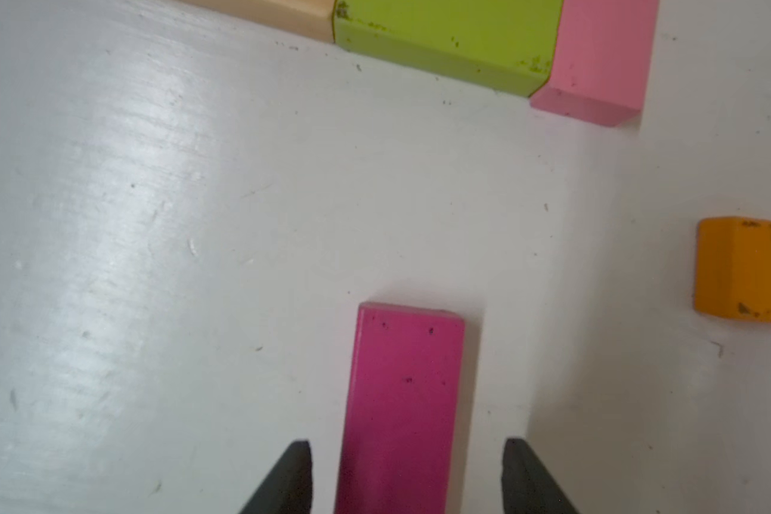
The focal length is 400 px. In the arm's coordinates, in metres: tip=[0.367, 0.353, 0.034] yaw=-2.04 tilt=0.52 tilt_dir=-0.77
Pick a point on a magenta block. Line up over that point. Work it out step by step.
Magenta block: at (398, 384)
Where the gripper would land: (396, 449)
Offset right in the image ≈ 0.001 m
Offset up in the image ≈ 0.016 m
Image right, in the arm's axes = (cos(yaw), sin(yaw)) = (cos(-2.04), sin(-2.04)) = (-0.452, -0.892)
Image up, in the arm's axes = (-sin(yaw), cos(yaw)) = (0.892, -0.452)
Move = offset right * image right + offset up * image up = 0.001 * (-0.452, -0.892) + 0.016 * (0.892, -0.452) = (0.014, -0.008) m
Target = tip + move = (0.367, 0.353) + (0.014, -0.008) = (0.381, 0.345) m
Length of the move = sqrt(0.014^2 + (-0.008)^2) = 0.016 m
Lined up before moving (within 0.02 m)? 0.016 < 0.02, so yes
